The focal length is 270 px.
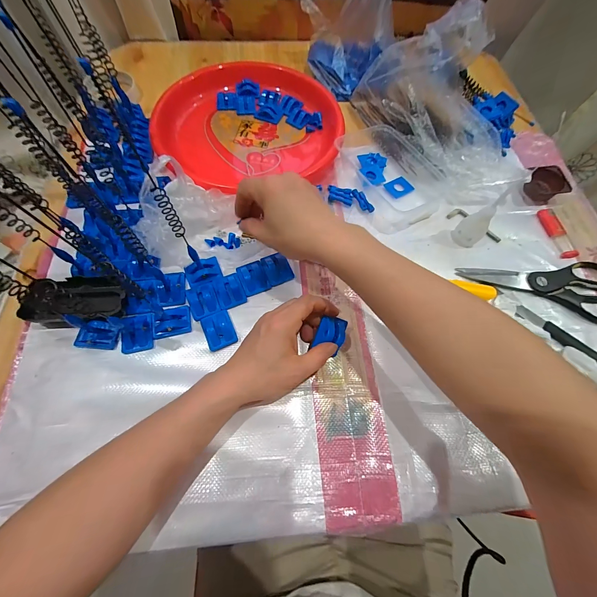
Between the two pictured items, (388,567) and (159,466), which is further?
(388,567)

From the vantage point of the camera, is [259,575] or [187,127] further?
[187,127]

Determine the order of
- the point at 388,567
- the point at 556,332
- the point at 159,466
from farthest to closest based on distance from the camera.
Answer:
the point at 388,567 > the point at 556,332 > the point at 159,466

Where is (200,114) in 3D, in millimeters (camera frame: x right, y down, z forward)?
(-164, -309, 460)

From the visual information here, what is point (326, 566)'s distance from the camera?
0.398m

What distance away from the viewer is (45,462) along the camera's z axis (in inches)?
10.58

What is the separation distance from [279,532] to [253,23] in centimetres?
85.8

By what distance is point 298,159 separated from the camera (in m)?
0.452

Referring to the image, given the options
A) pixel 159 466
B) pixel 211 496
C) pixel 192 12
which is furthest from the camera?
pixel 192 12

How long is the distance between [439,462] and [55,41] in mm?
717

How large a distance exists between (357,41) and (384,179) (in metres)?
0.282

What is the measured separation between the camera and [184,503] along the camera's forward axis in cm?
25.9

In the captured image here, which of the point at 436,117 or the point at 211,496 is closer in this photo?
the point at 211,496

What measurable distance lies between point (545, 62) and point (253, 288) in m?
1.117

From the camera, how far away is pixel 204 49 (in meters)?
0.578

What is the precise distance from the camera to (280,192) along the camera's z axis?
0.258 metres

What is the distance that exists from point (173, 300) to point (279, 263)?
14.0 cm

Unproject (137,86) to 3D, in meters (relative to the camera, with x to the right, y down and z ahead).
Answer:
(-0.300, -0.393, 0.509)

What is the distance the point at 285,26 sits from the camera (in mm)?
583

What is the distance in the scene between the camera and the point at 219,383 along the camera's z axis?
259 millimetres

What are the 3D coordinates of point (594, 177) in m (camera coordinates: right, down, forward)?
(1.010, -0.413, 0.937)

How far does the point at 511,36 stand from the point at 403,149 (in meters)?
0.448

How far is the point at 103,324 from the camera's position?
0.314 m
